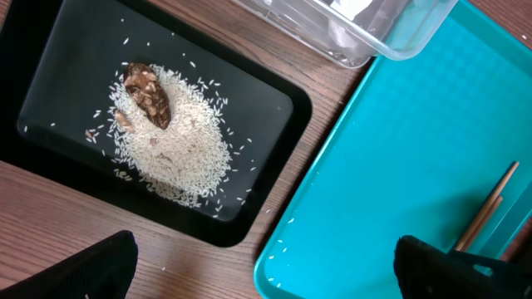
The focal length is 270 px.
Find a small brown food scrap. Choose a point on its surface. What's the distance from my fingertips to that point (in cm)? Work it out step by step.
Where the fingertips would meet: at (264, 245), depth ~ 9.5 cm
Small brown food scrap: at (145, 90), depth ~ 25.6 cm
Forward = object depth - fingertip depth = 25.6 - 9.5 = 16.1 cm
Right of the fingertips ~ -11.5 cm
Down from the fingertips ~ -9.1 cm
Straight-line distance = sqrt(forward**2 + right**2 + down**2) = sqrt(16.1**2 + (-11.5)**2 + (-9.1)**2) = 21.8 cm
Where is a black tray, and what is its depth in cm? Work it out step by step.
Pixel: (63, 50)
Edge pixels: (104, 200), (176, 20)
Size in the image = sqrt((176 - 104)**2 + (200 - 20)**2) = 194 px
Physical size ~ 20.0 cm
Depth = focal length * physical size / size in the image = 270 * 20.0 / 194 = 27.8 cm
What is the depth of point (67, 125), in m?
0.275
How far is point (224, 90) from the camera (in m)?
0.286
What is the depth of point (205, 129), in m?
0.289
